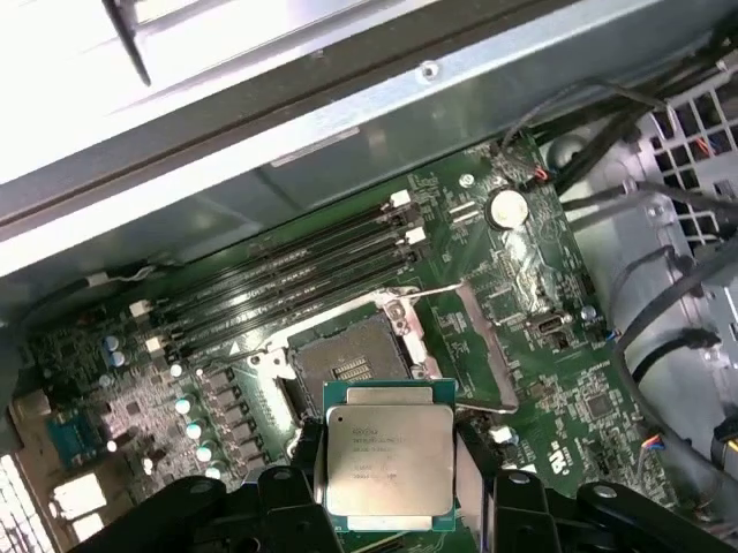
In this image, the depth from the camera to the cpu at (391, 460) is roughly 5.9 inches.
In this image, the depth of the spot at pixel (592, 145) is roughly 10.2 inches.
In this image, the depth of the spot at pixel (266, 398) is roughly 10.1 inches.
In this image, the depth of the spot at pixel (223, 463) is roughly 10.1 inches.
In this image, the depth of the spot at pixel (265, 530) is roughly 3.3 inches.
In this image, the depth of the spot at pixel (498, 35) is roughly 4.0 inches.
